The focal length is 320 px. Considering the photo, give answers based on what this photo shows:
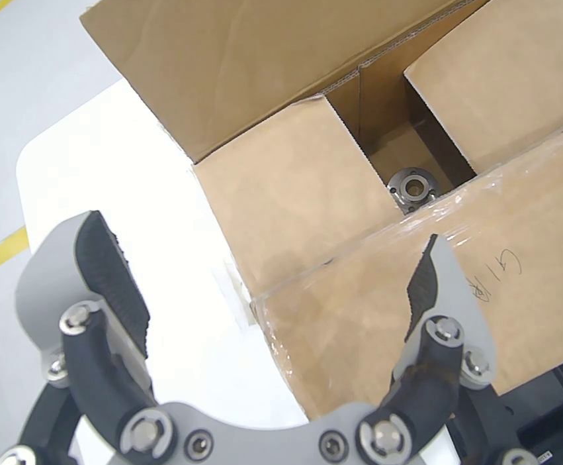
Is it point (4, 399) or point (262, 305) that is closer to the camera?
point (262, 305)

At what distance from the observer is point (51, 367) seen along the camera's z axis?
78 millimetres

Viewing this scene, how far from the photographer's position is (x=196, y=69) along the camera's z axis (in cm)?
21.8

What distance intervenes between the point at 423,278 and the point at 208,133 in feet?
0.658

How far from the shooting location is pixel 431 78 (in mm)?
261

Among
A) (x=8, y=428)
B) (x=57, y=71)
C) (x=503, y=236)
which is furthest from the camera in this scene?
(x=57, y=71)

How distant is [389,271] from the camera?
0.209 metres

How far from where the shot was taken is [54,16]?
1.438 m

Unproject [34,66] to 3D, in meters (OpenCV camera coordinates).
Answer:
(-1.208, -0.808, 1.410)

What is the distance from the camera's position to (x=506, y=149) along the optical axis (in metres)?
0.234

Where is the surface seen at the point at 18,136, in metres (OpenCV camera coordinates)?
(-1.221, -0.442, 1.355)

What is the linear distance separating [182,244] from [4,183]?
145.4 cm

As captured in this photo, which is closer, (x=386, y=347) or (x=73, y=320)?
(x=73, y=320)

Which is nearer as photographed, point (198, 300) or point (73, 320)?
point (73, 320)

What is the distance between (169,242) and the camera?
1.416 feet

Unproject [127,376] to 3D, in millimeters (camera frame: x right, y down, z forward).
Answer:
(-38, 35, 75)

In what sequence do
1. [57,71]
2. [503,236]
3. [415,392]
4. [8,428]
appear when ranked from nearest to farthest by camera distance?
[415,392]
[503,236]
[8,428]
[57,71]

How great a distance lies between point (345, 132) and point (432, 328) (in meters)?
0.180

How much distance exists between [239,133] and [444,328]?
0.216 meters

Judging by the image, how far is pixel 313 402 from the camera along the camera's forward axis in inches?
8.26

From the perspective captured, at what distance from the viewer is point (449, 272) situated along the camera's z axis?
0.103 m

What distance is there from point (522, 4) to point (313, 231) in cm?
23.4

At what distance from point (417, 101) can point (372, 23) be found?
138 millimetres
